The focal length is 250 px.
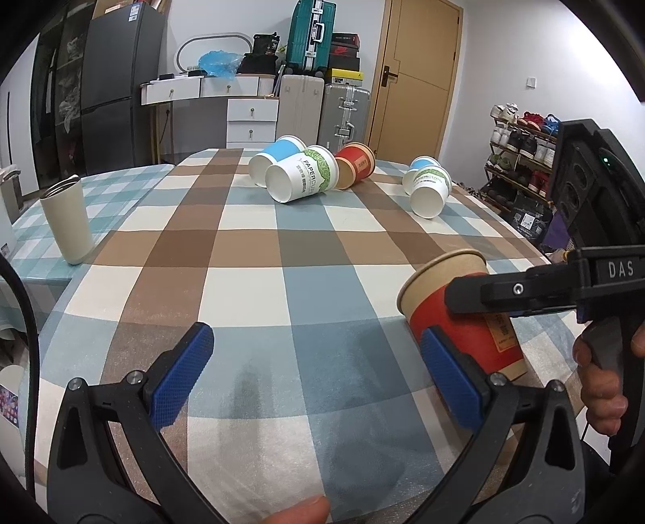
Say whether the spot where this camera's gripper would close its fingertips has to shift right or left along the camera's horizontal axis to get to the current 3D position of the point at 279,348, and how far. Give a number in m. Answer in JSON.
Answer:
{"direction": "left", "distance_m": 0.024}

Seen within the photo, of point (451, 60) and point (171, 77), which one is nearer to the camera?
point (171, 77)

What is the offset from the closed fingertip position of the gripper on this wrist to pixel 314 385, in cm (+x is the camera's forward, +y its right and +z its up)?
(0.1, -0.1, -4.3)

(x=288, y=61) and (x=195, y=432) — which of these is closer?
(x=195, y=432)

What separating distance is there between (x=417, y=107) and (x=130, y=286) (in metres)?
2.75

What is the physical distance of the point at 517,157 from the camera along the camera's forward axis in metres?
1.26

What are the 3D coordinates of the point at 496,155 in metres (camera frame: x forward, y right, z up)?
(1.517, 1.465, 0.798)

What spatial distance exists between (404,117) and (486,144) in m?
0.88

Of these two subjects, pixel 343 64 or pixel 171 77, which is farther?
pixel 343 64

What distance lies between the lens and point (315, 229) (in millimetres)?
281

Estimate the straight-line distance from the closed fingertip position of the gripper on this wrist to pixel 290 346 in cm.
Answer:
3.7

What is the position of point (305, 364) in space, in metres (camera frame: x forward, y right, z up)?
(0.143, -0.007, -0.069)

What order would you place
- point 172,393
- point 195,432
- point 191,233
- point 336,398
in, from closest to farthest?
1. point 172,393
2. point 195,432
3. point 336,398
4. point 191,233

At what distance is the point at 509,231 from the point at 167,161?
7.614 feet

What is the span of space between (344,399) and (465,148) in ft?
9.02

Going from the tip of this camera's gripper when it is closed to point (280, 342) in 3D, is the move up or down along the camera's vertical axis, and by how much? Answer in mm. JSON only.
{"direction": "down", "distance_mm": 24}

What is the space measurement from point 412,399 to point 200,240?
0.23 m

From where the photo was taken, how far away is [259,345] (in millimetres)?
149

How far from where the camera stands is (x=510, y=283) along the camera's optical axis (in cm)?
8.7

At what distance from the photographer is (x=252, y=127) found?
1517 mm

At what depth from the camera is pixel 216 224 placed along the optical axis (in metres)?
0.26

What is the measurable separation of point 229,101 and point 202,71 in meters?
0.32

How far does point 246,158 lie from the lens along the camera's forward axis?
497 millimetres

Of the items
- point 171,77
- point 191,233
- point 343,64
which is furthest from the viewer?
point 343,64

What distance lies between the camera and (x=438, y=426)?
0.11m

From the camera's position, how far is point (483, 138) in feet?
5.89

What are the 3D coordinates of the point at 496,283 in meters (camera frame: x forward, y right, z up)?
(0.094, 0.085, -0.014)
